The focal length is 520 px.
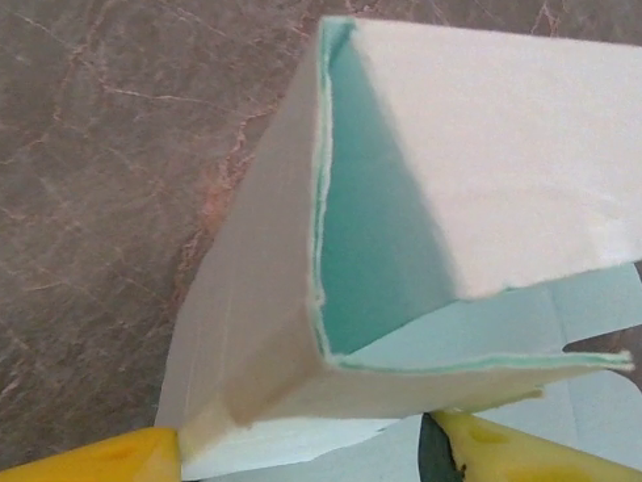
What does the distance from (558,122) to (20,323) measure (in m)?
0.12

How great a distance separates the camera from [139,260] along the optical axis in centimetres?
14.0

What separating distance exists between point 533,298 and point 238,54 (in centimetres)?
14.7

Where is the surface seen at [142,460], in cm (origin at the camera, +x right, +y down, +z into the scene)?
(-2.6, 3.2, 7.4)

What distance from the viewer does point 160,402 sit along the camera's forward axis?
13.1 cm

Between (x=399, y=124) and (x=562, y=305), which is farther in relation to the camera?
(x=562, y=305)

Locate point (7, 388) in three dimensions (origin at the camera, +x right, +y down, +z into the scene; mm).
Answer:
(-76, 36, 119)

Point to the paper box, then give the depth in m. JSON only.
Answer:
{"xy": [508, 179], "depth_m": 0.064}

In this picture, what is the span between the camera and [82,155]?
0.451 feet

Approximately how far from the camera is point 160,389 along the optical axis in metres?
0.14

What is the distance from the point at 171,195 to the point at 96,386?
5.6 centimetres

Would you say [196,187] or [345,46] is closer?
[345,46]

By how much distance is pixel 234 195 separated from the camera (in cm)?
15.7

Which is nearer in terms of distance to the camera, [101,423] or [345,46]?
[345,46]

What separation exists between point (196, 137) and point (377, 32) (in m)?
0.10

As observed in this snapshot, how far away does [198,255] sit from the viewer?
0.15 meters

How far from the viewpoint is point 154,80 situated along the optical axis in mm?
151

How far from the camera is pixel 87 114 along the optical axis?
0.460 ft
